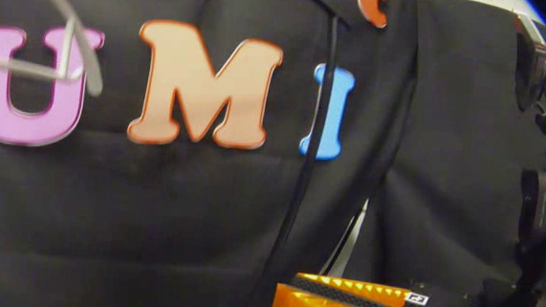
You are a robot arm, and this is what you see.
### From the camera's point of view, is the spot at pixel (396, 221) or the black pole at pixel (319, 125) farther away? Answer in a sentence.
Seen from the camera, of the black pole at pixel (319, 125) and the spot at pixel (396, 221) the further one is the spot at pixel (396, 221).

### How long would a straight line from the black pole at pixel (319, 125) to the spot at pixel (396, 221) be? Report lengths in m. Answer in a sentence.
A string stretched from the black pole at pixel (319, 125) to the spot at pixel (396, 221) would measure 0.557 m.

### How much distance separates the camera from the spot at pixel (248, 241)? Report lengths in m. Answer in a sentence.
The camera is separated from the spot at pixel (248, 241) by 0.792 m.

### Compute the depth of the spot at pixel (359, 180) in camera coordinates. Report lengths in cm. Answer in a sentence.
The camera is separated from the spot at pixel (359, 180) by 89.3 cm.

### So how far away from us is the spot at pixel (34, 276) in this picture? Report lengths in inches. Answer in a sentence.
In this image, the depth of the spot at pixel (34, 276) is roughly 19.7 in.

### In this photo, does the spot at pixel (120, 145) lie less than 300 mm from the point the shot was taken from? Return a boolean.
False

